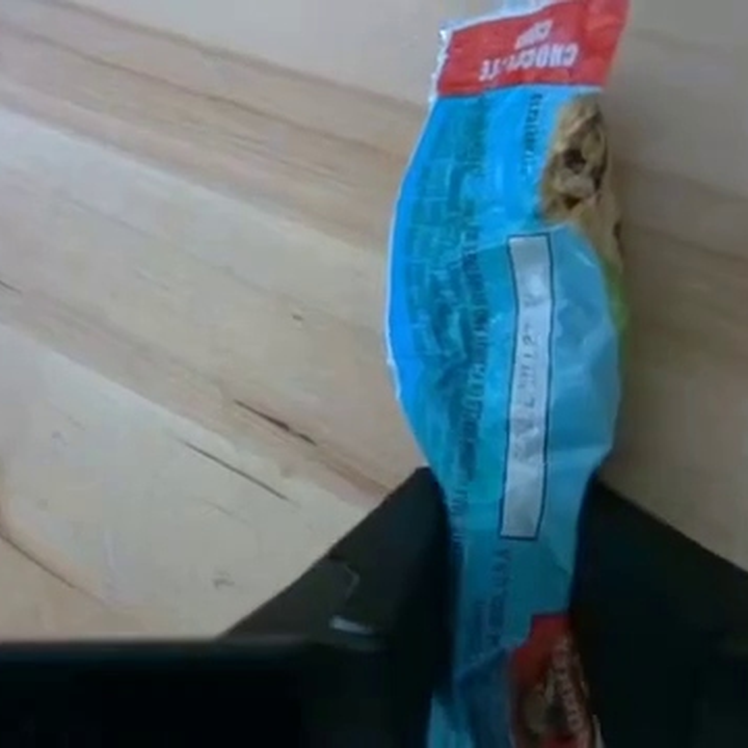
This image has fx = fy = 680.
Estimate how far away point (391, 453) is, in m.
0.115
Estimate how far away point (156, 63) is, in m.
0.127
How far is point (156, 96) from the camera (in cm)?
12.7
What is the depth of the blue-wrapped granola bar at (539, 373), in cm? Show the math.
Physical size: about 3.0 cm
Edges: (393, 373), (619, 374)
Size in pixels = sqrt((619 - 393)^2 + (374 - 373)^2) = 226 px
Depth = focal length * physical size / size in pixels = 680 * 3.0 / 226 = 9.0 cm
